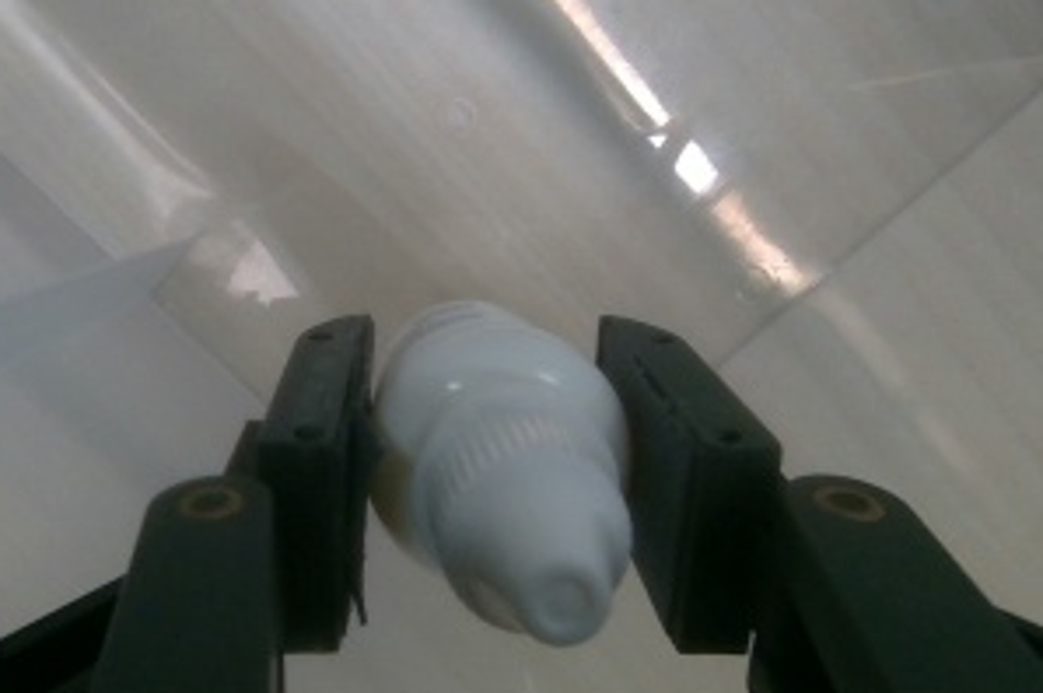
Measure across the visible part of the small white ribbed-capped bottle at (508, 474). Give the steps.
Physical size ≈ 2.8 cm
Endpoints: (376, 474), (624, 474)
Apparent size = 624 - 376 = 248 px
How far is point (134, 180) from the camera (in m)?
0.151
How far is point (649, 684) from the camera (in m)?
0.181
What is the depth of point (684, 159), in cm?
15.0
